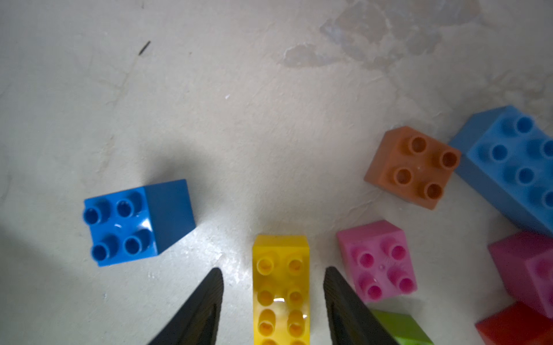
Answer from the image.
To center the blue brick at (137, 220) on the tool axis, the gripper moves 67 millimeters to the left and 26 millimeters up.
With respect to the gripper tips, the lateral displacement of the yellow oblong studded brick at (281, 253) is 4 millimeters to the right.
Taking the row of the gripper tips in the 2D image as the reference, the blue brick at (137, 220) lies above it.
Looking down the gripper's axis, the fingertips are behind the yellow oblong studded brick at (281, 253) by 15 millimeters.
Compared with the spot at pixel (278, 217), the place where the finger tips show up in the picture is lower.
